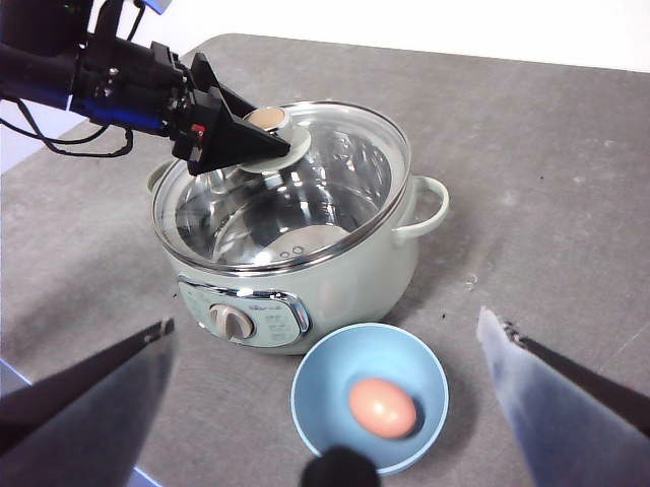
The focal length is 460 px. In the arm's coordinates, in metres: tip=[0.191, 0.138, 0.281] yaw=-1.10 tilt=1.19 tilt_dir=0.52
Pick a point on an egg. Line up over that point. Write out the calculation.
Egg: at (383, 406)
Spot straight below the gripper: below the image
Gap right in the image ≈ 0.014 m
Gap up in the image ≈ 0.094 m
Image right, in the arm's axes = (cos(yaw), sin(yaw)) = (cos(-1.10), sin(-1.10)) = (0.454, -0.891)
Image up, in the arm's axes = (-sin(yaw), cos(yaw)) = (0.891, 0.454)
Move = gap right × image right + gap up × image up = 0.014 × (0.454, -0.891) + 0.094 × (0.891, 0.454) = (0.090, 0.030) m
Goal = tip + move = (0.191, 0.138) + (0.090, 0.030) = (0.281, 0.168) m
Length of the move = √(0.090² + 0.030²) = 0.095 m
Lined up before the move (within 0.02 m)? 0.095 ≥ 0.02, so no
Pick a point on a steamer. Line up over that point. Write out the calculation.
Steamer: at (354, 273)
Spot straight below the gripper: below the image
Gap right in the image ≈ -0.001 m
Gap up in the image ≈ 0.171 m
Image right, in the arm's axes = (cos(yaw), sin(yaw)) = (cos(-1.10), sin(-1.10)) = (0.454, -0.891)
Image up, in the arm's axes = (-sin(yaw), cos(yaw)) = (0.891, 0.454)
Move = gap right × image right + gap up × image up = -0.001 × (0.454, -0.891) + 0.171 × (0.891, 0.454) = (0.152, 0.079) m
Goal = tip + move = (0.191, 0.138) + (0.152, 0.079) = (0.343, 0.217) m
Length of the move = √(0.152² + 0.079²) = 0.171 m
Lined up before the move (within 0.02 m)? 0.171 ≥ 0.02, so no
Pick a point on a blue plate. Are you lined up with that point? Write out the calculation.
Blue plate: at (310, 406)
Spot straight below the gripper: below the image
Gap right in the image ≈ -0.045 m
Gap up in the image ≈ 0.101 m
Image right, in the arm's axes = (cos(yaw), sin(yaw)) = (cos(-1.10), sin(-1.10)) = (0.454, -0.891)
Image up, in the arm's axes = (-sin(yaw), cos(yaw)) = (0.891, 0.454)
Move = gap right × image right + gap up × image up = -0.045 × (0.454, -0.891) + 0.101 × (0.891, 0.454) = (0.070, 0.086) m
Goal = tip + move = (0.191, 0.138) + (0.070, 0.086) = (0.261, 0.224) m
Length of the move = √(0.070² + 0.086²) = 0.111 m
Lined up (within 0.02 m)? 0.111 ≥ 0.02, so no
